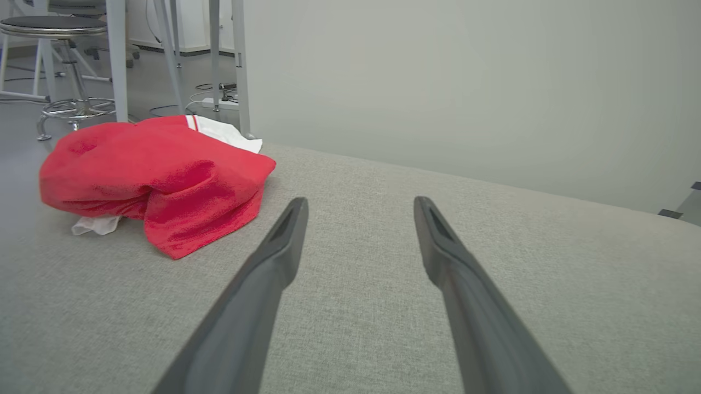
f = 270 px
What distance is point (x=161, y=72) from the camera at, in centimetres?
Answer:
208.4
How far apart are point (x=601, y=214) and point (x=211, y=281) in real space, point to point, in centimetres?
Answer:
56.7
Camera distance of point (x=169, y=328), in centimetres?
Answer:
19.2
Along the viewing direction, how far away is point (x=202, y=67), in centimetres?
Answer:
235.4
I'm wondering how far point (x=459, y=36) is from point (x=161, y=72). In centimetres, please.
Answer:
240.0
Report the depth value at point (x=601, y=214). In centimetres, please.
Answer:
42.3
Point (x=169, y=328) and point (x=202, y=67): distance, in centimetres?
Answer:
273.8
